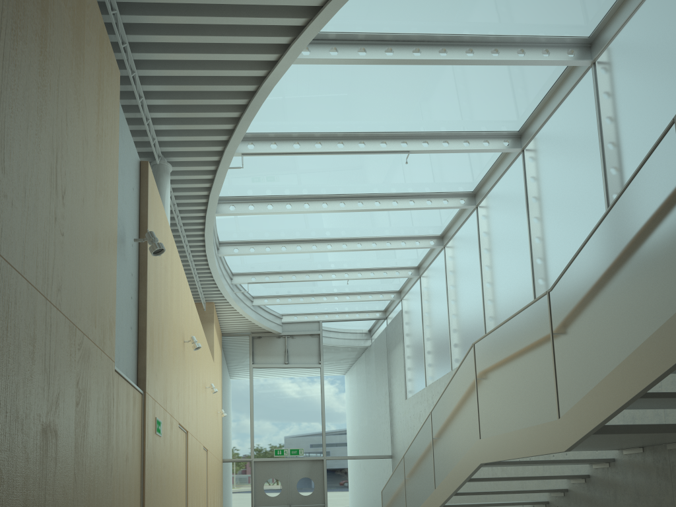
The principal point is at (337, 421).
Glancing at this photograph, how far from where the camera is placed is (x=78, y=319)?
9.51 feet

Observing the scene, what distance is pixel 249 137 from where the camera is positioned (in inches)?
292

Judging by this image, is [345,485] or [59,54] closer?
[59,54]

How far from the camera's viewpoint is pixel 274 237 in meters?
10.7

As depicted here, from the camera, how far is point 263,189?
29.0 ft

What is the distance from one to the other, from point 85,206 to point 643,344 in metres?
3.24

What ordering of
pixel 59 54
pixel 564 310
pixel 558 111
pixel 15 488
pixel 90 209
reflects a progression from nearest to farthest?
pixel 15 488 < pixel 59 54 < pixel 90 209 < pixel 564 310 < pixel 558 111

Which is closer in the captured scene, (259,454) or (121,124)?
(121,124)

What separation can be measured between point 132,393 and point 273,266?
847 cm

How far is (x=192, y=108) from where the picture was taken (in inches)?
239

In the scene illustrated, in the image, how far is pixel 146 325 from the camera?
15.6ft

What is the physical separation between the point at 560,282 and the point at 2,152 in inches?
141

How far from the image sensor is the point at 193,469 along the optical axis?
814cm

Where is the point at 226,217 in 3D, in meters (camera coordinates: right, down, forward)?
(-1.93, -3.51, 9.66)

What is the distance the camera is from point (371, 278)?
12863 millimetres

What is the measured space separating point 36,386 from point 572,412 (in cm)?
337

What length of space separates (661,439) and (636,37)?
163 inches

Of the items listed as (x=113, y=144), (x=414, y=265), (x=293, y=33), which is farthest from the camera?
(x=414, y=265)

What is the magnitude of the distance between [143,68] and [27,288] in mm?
4258

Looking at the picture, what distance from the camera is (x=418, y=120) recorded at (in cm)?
743

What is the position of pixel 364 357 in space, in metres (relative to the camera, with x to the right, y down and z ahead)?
(0.75, -1.84, 16.16)

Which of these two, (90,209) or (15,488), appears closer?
(15,488)

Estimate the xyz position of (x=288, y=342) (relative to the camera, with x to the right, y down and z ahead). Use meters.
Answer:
(-1.40, -2.23, 15.94)
